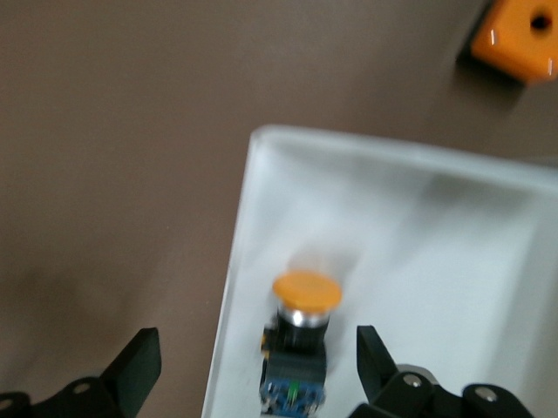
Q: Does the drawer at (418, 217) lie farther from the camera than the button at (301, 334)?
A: yes
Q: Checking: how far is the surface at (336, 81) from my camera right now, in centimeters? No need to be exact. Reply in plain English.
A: Looks like 39 cm.
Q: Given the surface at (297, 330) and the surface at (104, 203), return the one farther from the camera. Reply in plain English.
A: I'd go with the surface at (104, 203).
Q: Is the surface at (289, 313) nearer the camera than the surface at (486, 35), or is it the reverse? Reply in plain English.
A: The surface at (289, 313) is nearer the lens.
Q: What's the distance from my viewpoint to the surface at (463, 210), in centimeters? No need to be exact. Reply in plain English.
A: It's about 26 cm away.
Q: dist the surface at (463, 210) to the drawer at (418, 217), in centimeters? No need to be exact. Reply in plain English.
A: approx 3 cm
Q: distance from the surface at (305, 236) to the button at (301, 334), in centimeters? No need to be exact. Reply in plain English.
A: Just about 8 cm.
